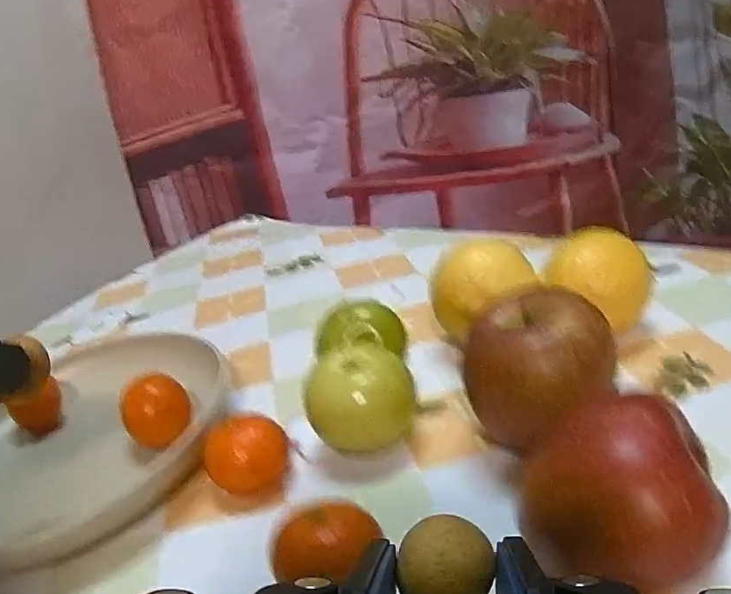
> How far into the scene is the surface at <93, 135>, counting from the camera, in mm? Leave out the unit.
1167
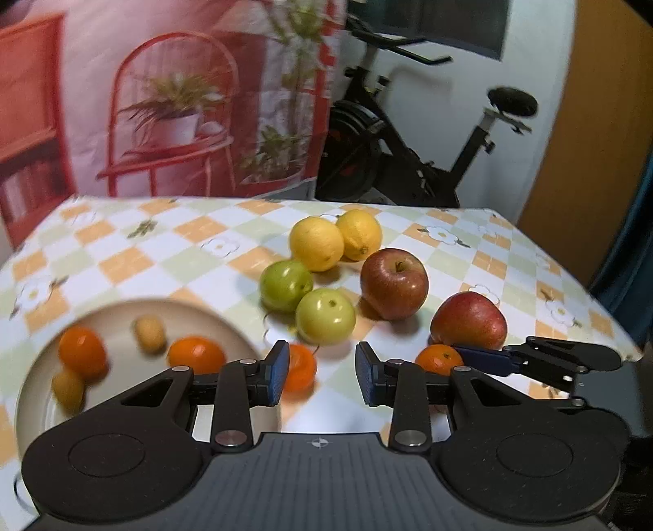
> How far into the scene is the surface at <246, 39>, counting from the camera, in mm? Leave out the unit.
713
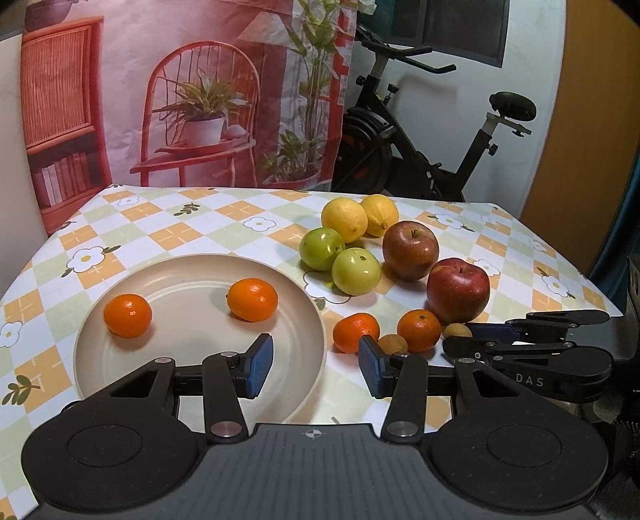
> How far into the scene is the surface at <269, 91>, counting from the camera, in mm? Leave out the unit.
912
